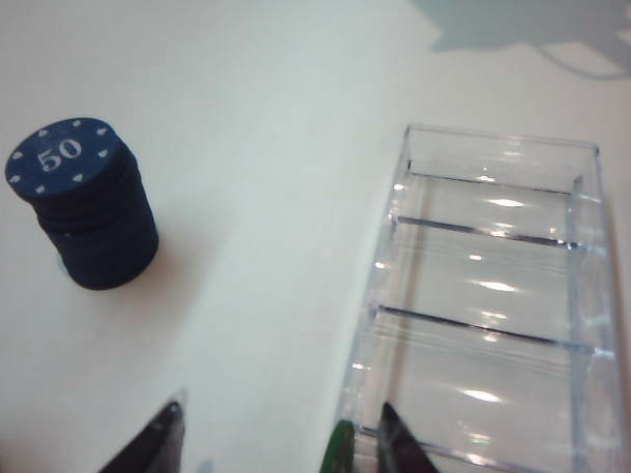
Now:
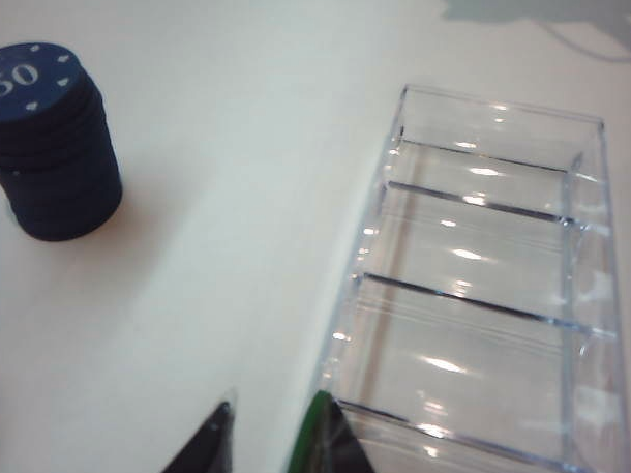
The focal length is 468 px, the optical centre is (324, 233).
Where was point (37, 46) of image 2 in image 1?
[78, 121]
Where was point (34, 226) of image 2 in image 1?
[83, 277]
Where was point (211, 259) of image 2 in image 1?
[240, 298]
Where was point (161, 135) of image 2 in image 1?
[189, 183]
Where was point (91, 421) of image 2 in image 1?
hidden
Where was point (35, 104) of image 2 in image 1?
[80, 175]
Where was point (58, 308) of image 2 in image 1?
[107, 352]
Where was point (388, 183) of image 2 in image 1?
[397, 218]
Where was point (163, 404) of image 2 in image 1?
[205, 436]
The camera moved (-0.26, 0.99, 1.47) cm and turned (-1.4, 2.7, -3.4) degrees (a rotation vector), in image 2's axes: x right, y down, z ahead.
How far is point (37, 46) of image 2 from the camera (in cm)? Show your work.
In image 1: (78, 121)
Lens distortion: small
Without the rotation = (78, 121) rotated by (1.4, -2.7, 3.4) degrees = (55, 90)
Disparity in y = 90 - 46 = 44 px
Pixels from centre = 90 - 233 = -143 px
Depth = (focal length * move down - pixels from centre * move ahead) / disparity = (468 * 0.99 - (-143) * 1.47) / 44 = (463.32 - (-210.21)) / 44 = 673.53 / 44 = 15.3 cm
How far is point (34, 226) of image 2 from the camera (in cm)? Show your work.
In image 1: (83, 277)
Lens distortion: small
Without the rotation = (83, 277) rotated by (1.4, -2.7, 3.4) degrees = (53, 251)
Disparity in y = 251 - 226 = 25 px
Pixels from centre = 251 - 233 = 18 px
Depth = (focal length * move down - pixels from centre * move ahead) / disparity = (468 * 0.99 - 18 * 1.47) / 25 = (463.32 - 26.46) / 25 = 436.86 / 25 = 17.5 cm
